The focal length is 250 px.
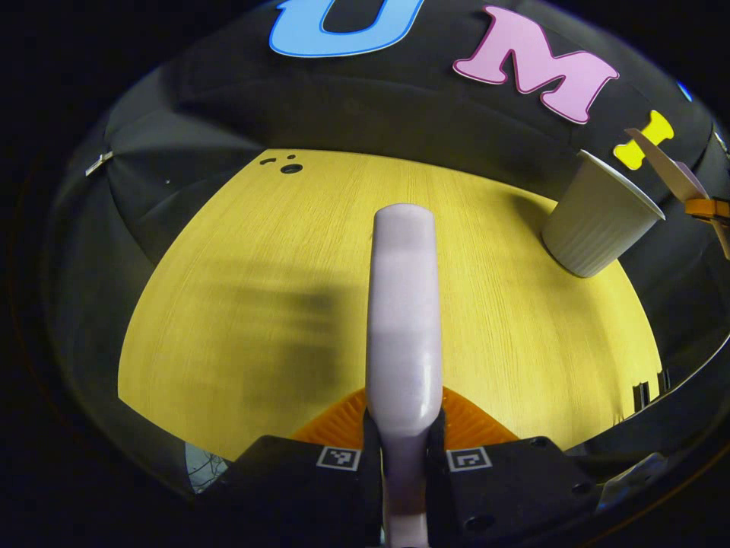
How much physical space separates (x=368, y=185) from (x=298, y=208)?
15.9cm

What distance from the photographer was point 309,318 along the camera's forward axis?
0.296 m

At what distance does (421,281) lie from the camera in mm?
122

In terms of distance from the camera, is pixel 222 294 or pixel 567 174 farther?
pixel 567 174

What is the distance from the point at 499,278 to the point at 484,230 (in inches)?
4.92

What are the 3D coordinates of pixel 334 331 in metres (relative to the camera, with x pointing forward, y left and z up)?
(0.287, 0.039, -0.079)

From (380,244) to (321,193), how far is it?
0.374 metres

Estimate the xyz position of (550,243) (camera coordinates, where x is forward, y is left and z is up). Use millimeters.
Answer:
(385, -373, 73)

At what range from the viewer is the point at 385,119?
17.61 inches

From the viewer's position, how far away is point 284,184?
479mm

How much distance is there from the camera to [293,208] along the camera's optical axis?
16.75 inches

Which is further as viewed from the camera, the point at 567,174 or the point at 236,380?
the point at 567,174

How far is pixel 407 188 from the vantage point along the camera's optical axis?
0.484 meters

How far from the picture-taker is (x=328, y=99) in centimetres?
41.4

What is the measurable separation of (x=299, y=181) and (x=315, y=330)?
377 mm

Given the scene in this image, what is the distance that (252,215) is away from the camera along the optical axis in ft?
1.354

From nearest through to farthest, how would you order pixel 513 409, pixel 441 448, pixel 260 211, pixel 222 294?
pixel 441 448 → pixel 513 409 → pixel 222 294 → pixel 260 211

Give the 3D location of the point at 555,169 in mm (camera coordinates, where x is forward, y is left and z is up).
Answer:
(434, -482, 322)

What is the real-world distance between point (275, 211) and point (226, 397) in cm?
35.3

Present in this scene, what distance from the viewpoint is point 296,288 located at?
1.058 ft

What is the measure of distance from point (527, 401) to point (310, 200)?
20.38 inches

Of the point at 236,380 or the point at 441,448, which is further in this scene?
the point at 236,380

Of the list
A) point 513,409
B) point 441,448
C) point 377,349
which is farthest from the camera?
point 513,409
